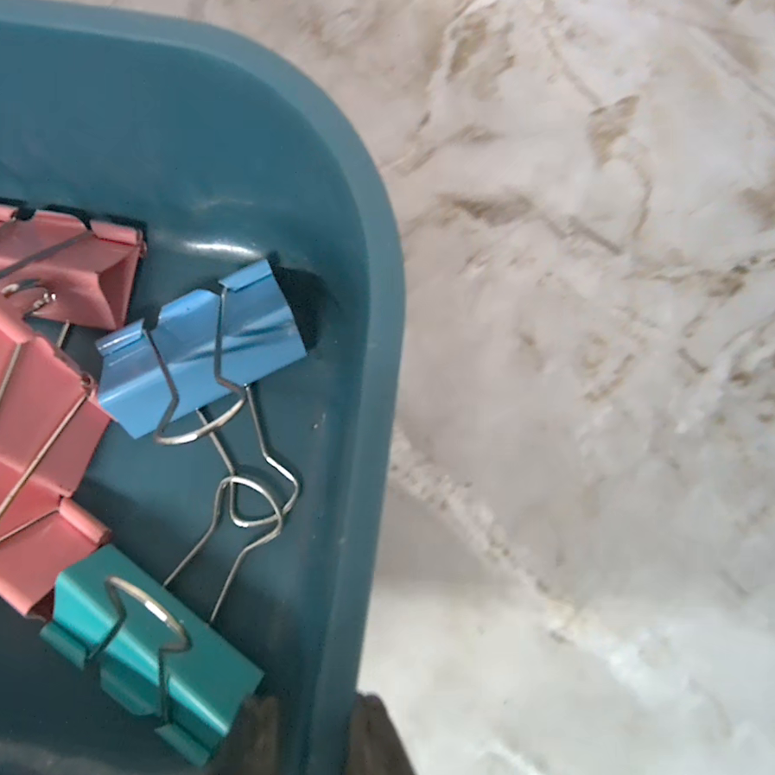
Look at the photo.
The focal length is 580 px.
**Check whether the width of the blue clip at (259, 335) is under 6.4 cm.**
Yes.

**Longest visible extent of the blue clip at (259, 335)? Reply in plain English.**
5.0 cm.

